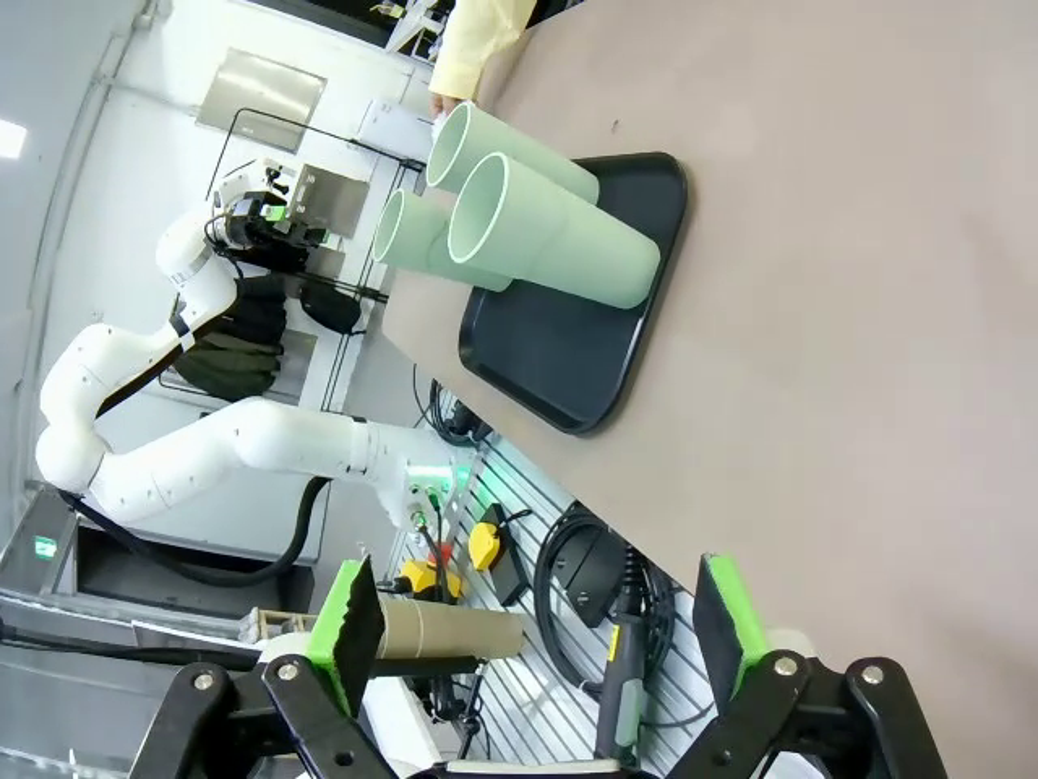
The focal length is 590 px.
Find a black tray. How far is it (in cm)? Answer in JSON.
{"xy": [557, 349], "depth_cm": 57.3}
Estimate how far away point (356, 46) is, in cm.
365.6
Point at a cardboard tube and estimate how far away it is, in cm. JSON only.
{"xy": [424, 628], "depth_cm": 68.9}
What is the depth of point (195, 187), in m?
3.510
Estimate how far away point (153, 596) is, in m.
4.210
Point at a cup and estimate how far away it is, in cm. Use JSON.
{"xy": [521, 226], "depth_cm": 39.1}
